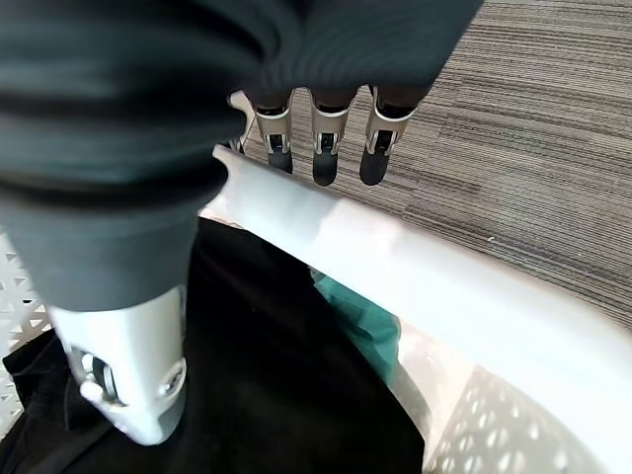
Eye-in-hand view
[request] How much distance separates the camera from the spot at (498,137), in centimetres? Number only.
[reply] 56.2
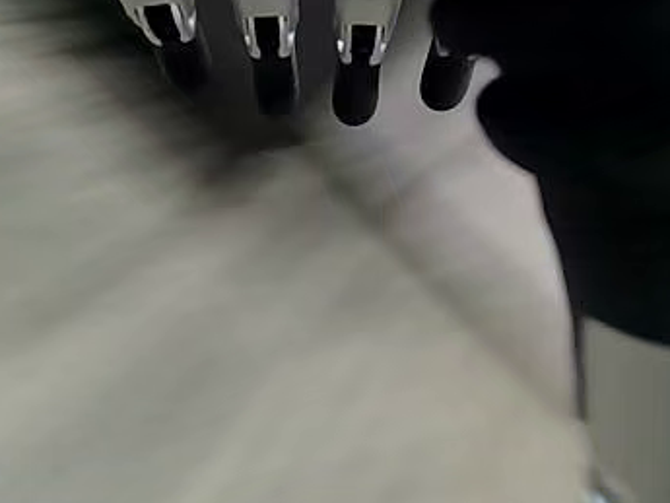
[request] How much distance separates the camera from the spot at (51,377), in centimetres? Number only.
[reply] 67.9
